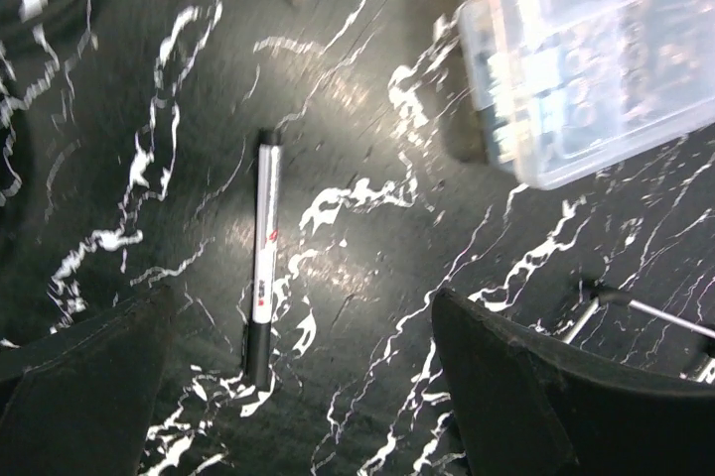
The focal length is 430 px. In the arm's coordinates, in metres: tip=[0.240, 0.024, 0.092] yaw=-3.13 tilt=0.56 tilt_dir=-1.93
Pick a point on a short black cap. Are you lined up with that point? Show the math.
Short black cap: at (271, 134)
Going straight down, the gripper lands at: (272, 228)
Gap right in the image ≈ 0.003 m
Gap up in the image ≈ 0.046 m
Image right, in the arm's axes = (cos(yaw), sin(yaw)) = (cos(-3.13), sin(-3.13)) = (-1.000, -0.012)
Image up, in the arm's axes = (-sin(yaw), cos(yaw)) = (0.012, -1.000)
Move = gap right × image right + gap up × image up = 0.003 × (-1.000, -0.012) + 0.046 × (0.012, -1.000) = (-0.002, -0.046) m
Goal = tip + move = (0.240, 0.024) + (-0.002, -0.046) = (0.238, -0.022) m
Distance to move = √((-0.002)² + (-0.046)²) = 0.046 m
Lined up (within 0.02 m)? 0.046 ≥ 0.02, so no
